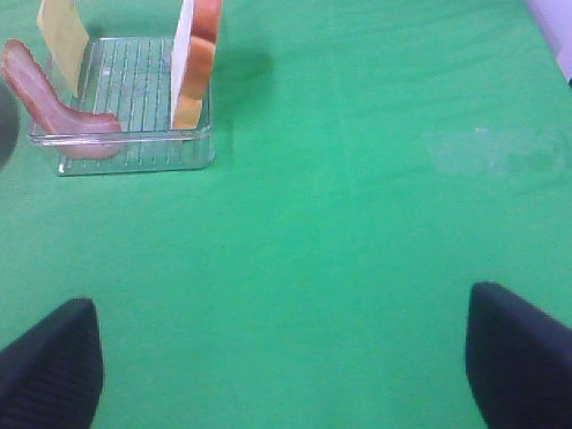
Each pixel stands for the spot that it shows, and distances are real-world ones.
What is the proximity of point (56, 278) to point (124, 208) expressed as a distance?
69 millimetres

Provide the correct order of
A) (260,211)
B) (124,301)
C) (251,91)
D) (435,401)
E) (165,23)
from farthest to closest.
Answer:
(165,23) → (251,91) → (260,211) → (124,301) → (435,401)

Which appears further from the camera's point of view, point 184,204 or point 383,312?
point 184,204

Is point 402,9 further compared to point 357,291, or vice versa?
point 402,9

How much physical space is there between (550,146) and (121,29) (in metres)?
0.41

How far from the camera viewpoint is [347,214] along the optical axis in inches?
17.19

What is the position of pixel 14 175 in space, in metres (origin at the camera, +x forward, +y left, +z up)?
(0.446, 0.211, 0.031)

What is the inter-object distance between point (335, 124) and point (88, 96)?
218 millimetres

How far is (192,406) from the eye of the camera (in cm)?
35.1

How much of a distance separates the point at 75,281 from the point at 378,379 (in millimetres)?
210

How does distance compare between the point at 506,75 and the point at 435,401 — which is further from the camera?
the point at 506,75

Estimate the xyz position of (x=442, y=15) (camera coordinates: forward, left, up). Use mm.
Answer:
(587, -160, 204)

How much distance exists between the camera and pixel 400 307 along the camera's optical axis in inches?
15.49

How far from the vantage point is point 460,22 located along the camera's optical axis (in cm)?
58.2

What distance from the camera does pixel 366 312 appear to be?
1.280 ft

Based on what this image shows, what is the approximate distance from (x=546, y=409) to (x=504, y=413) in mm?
15

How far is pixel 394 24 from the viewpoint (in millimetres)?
576

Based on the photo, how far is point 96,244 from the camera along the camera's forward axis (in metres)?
0.41

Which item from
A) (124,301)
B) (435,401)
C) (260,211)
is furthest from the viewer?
(260,211)

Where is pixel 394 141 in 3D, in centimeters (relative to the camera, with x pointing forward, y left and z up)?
(48.3, -9.1, 6.1)

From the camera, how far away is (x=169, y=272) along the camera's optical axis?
401 millimetres

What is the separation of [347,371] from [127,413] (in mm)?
134

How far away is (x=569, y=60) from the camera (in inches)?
23.96
